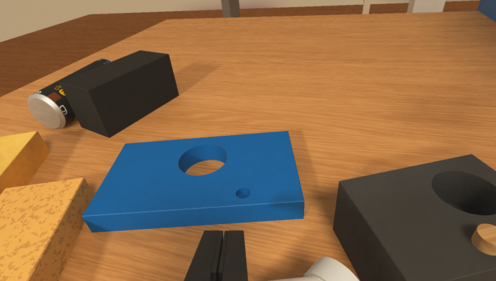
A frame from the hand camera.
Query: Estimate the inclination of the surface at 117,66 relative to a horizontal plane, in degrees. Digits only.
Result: 0
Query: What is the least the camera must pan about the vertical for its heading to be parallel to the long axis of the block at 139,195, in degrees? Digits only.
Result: 87
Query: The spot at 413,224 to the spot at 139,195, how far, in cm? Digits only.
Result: 19.7
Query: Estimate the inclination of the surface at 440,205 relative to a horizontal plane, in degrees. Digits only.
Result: 0
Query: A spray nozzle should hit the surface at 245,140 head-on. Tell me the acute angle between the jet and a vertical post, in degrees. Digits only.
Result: 0
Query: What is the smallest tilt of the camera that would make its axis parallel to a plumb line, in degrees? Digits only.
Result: 55
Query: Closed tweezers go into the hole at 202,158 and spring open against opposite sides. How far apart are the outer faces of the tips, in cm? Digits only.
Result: 4.6
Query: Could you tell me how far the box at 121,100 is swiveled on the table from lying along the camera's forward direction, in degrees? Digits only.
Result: 35
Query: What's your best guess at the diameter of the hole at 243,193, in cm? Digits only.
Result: 1.2
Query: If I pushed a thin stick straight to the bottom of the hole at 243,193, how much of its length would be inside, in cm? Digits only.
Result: 0.5
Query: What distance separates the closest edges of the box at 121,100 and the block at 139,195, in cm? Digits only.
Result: 6.1
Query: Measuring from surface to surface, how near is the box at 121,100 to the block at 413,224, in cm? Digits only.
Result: 28.2
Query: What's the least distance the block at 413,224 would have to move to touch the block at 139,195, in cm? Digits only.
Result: 2.3
